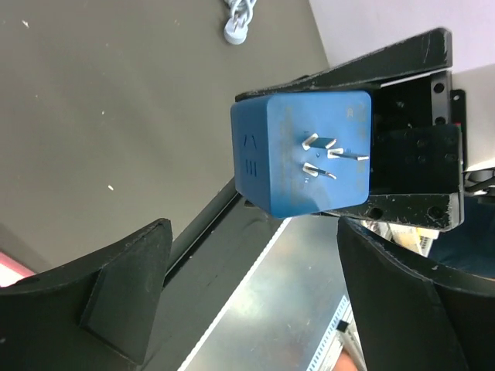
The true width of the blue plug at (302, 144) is 7.7 centimeters.
